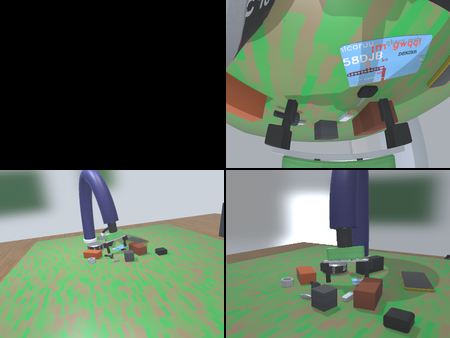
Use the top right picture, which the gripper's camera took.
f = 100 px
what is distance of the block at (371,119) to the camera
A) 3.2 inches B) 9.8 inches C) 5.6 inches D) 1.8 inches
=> C
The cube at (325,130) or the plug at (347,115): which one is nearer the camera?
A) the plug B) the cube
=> A
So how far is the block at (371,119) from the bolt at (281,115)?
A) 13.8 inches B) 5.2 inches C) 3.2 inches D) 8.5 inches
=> B
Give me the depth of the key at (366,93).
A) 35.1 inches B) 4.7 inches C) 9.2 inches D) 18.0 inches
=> B
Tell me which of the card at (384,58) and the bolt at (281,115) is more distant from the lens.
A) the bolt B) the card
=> A
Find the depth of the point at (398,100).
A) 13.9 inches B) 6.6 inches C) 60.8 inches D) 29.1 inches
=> B
